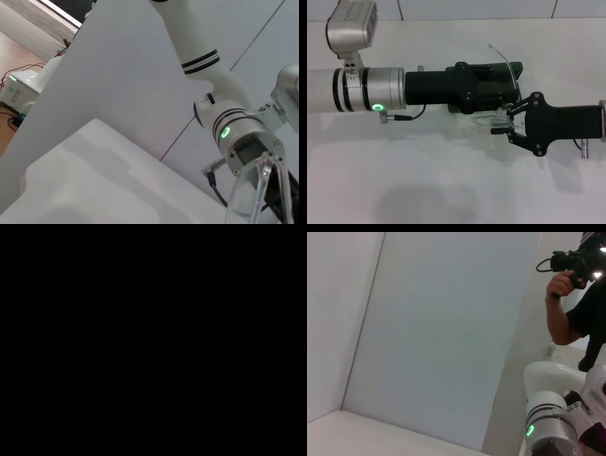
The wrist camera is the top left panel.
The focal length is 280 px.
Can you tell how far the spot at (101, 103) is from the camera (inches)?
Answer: 30.0 inches, roughly.
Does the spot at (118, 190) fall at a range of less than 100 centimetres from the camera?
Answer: Yes
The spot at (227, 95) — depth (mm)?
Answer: It's roughly 503 millimetres from the lens.
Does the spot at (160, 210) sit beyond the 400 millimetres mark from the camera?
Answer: Yes
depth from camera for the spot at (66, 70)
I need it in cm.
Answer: Somewhere near 74.9 centimetres.
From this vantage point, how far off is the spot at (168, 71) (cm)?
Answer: Roughly 73.2 centimetres.
